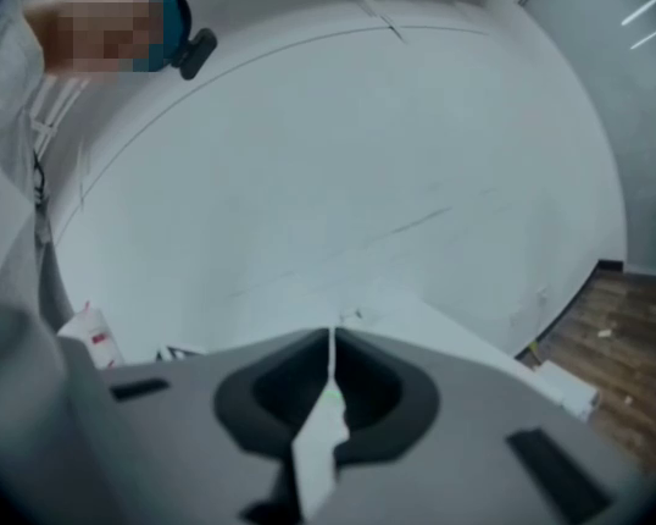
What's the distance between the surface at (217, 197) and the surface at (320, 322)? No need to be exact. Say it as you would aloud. sixty-eight centimetres
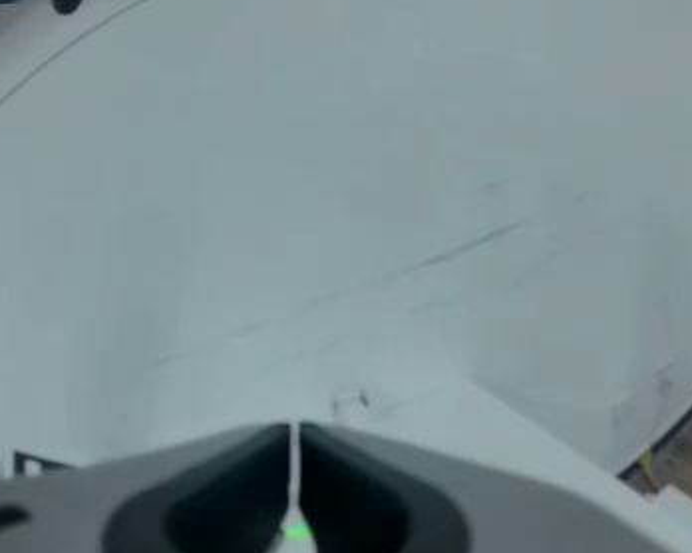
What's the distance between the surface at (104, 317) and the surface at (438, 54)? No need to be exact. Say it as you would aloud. one hundred fourteen centimetres
